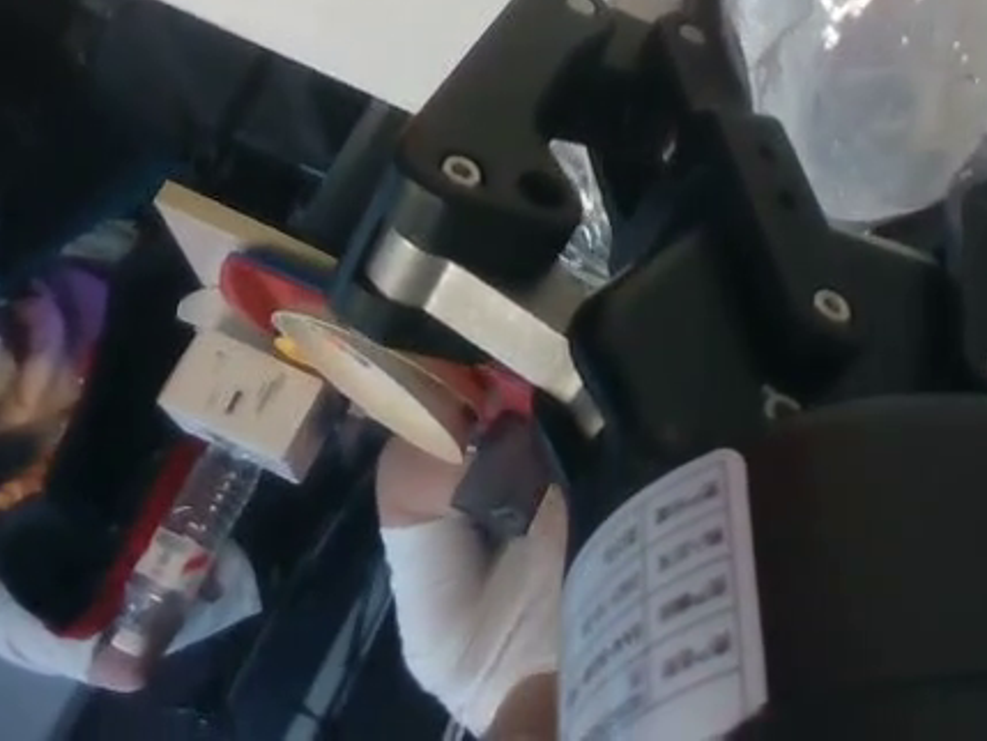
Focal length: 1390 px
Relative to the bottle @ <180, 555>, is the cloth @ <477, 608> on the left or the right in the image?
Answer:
Right
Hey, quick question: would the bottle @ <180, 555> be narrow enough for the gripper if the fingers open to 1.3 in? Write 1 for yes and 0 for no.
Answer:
0
